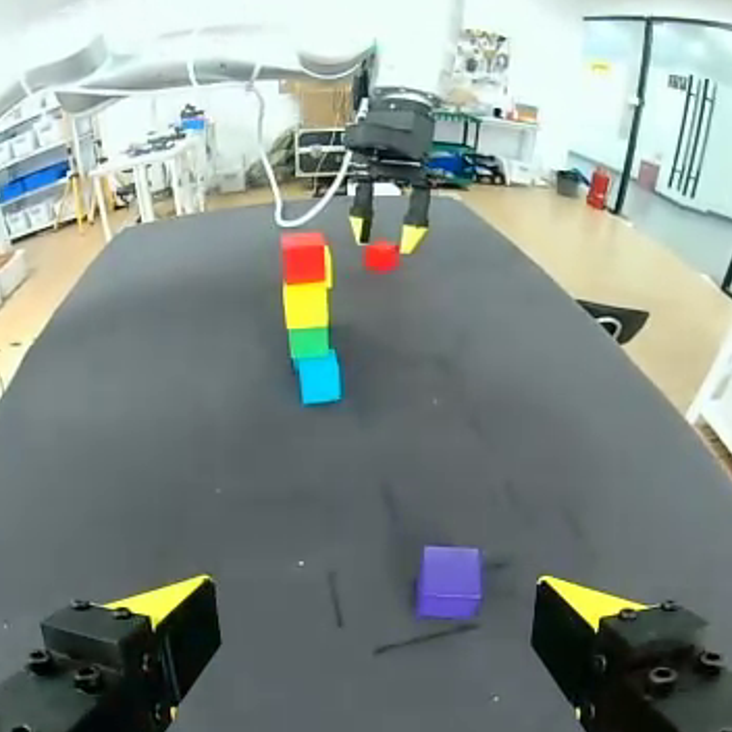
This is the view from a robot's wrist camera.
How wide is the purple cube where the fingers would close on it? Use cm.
Roughly 3.3 cm

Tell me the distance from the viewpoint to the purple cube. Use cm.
Roughly 20.9 cm

